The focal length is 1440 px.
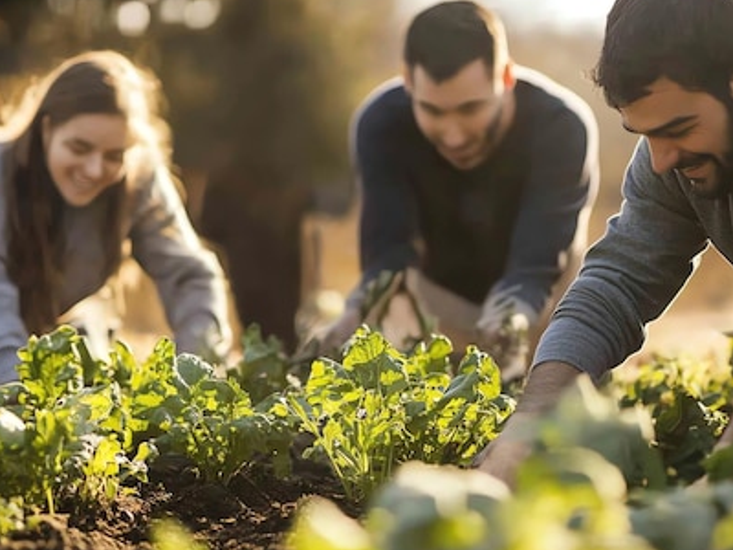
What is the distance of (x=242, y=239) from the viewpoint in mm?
13684

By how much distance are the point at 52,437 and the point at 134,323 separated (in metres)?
11.1

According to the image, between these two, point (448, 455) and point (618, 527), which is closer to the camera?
point (618, 527)

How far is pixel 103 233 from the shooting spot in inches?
215

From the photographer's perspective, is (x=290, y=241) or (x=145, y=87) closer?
(x=145, y=87)

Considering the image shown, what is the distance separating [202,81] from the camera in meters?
13.2

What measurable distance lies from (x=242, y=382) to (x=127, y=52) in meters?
8.40

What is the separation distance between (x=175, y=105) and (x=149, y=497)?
32.9ft

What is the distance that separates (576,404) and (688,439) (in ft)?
3.14

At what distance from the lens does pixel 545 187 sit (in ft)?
18.5

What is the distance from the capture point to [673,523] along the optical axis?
1.71 m

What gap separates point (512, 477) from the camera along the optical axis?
8.59ft

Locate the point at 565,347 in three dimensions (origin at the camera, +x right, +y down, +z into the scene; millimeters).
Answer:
(429, 156, 3112)

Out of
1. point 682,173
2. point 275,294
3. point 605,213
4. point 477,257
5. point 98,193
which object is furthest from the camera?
point 605,213

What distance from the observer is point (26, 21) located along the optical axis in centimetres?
1151

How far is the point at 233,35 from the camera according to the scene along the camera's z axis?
1371 cm

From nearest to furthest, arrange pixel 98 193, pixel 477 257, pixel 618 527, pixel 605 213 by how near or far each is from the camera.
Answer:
1. pixel 618 527
2. pixel 98 193
3. pixel 477 257
4. pixel 605 213

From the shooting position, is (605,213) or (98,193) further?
(605,213)

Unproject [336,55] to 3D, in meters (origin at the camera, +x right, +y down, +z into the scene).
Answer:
(-0.30, -2.17, 14.25)

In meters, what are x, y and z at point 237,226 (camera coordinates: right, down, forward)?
(-1.25, -0.47, 13.85)

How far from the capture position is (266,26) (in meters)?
13.8

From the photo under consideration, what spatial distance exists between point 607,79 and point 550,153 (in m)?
2.66

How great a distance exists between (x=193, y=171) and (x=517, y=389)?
9800 mm
